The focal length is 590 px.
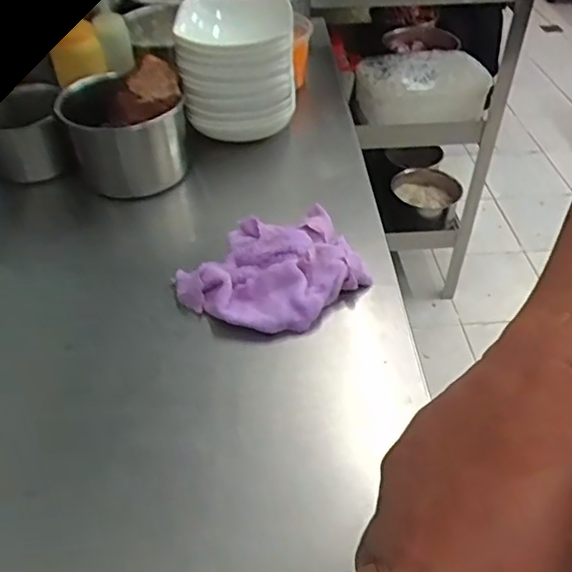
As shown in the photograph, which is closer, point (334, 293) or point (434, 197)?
point (334, 293)

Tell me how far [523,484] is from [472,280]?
169.2 centimetres

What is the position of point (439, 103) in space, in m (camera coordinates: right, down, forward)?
(0.359, -0.426, 1.379)

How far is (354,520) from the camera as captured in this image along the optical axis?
17.18 inches

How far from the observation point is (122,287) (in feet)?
2.12

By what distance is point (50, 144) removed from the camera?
0.73 m

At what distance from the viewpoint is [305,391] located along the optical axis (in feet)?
1.71

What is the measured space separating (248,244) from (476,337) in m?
1.25

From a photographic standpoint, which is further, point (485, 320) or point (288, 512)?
point (485, 320)

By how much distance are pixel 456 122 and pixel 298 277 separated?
3.246 feet

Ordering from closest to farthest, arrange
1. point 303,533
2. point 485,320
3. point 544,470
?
point 544,470, point 303,533, point 485,320

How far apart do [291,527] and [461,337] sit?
1.33 m

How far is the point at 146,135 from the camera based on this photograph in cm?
67.7

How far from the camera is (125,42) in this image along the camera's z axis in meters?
0.75

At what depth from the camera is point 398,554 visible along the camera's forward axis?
23.3 centimetres

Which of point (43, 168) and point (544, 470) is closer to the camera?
point (544, 470)

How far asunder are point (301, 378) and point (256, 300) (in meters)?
0.10

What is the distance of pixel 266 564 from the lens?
0.42 m

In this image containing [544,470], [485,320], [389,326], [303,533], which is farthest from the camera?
[485,320]

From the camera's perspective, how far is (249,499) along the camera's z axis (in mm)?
456

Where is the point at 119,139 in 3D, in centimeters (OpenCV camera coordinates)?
(-18.9, -16.6, 67.0)

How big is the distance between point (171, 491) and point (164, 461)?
0.03 m

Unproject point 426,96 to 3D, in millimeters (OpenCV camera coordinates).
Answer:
(320, -434, 1354)
